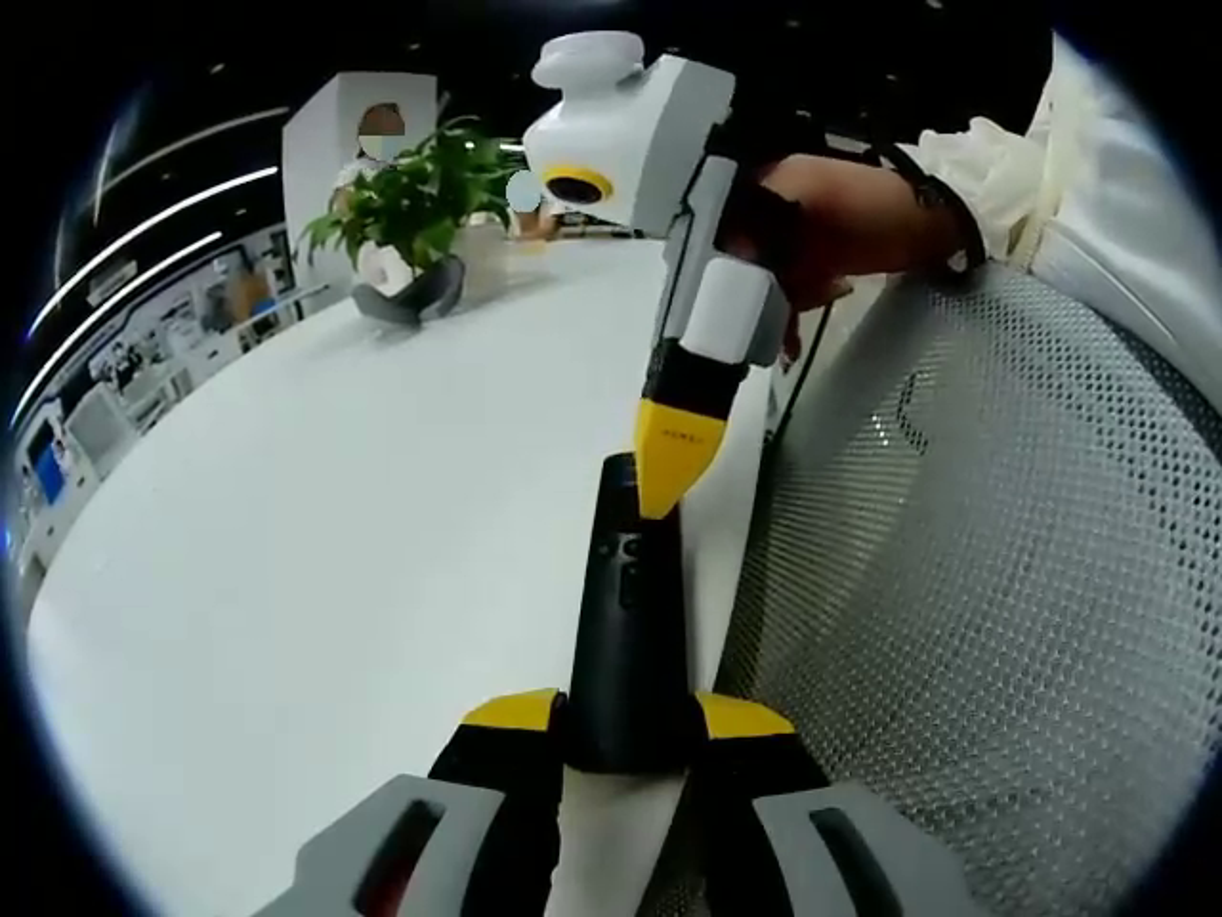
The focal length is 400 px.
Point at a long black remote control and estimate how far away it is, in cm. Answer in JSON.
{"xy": [631, 696], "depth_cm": 10.4}
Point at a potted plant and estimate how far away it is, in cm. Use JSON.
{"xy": [413, 209], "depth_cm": 41.7}
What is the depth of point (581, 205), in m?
0.138
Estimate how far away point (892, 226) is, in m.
0.115
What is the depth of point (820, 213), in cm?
11.3
